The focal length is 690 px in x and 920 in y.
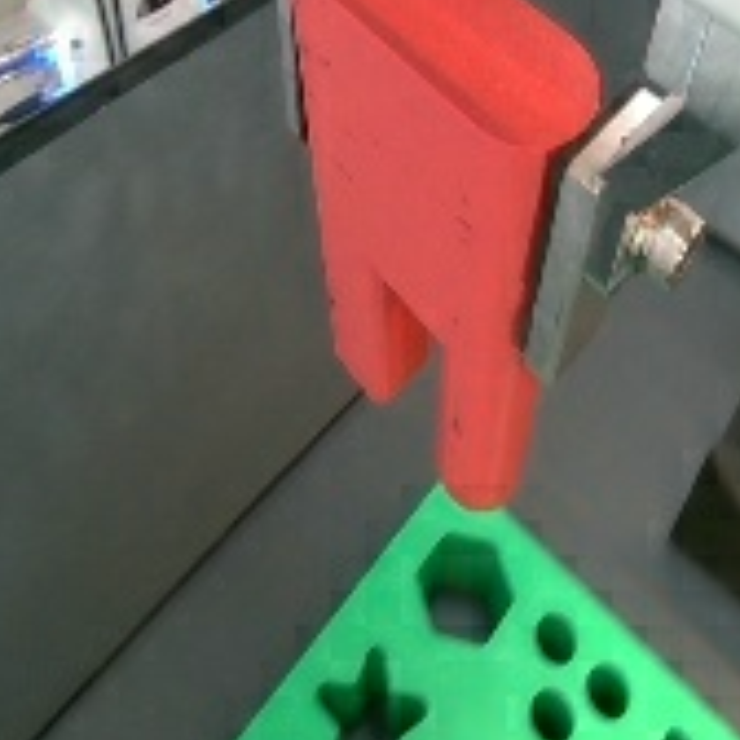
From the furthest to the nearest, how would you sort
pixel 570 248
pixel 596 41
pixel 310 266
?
pixel 596 41 → pixel 310 266 → pixel 570 248

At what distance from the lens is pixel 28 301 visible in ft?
1.267

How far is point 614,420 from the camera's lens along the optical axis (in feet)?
1.624

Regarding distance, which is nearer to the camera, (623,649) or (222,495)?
(623,649)

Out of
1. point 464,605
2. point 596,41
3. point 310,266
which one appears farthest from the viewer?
point 596,41

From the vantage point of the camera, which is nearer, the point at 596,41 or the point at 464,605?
the point at 464,605

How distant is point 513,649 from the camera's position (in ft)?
1.187

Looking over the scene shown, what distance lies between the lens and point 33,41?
1.955ft

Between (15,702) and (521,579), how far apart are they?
0.282 m

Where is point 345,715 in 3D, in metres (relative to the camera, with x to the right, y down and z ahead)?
(-0.013, 0.139, 0.372)

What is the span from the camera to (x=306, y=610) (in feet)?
1.405

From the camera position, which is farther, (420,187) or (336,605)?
(336,605)

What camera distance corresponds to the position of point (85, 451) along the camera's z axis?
0.402 meters

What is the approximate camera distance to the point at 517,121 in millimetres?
111

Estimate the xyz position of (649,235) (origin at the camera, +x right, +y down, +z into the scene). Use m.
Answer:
(0.045, -0.016, 0.108)

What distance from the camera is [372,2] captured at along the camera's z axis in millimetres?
126

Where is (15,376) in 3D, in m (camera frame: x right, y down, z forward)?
(-0.195, 0.003, 0.383)

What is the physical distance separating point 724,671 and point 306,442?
28.2 cm

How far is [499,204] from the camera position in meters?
0.117

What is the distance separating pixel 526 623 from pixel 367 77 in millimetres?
291

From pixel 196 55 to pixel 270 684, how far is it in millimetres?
296

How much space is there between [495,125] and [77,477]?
35.3cm

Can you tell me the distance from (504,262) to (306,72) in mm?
56
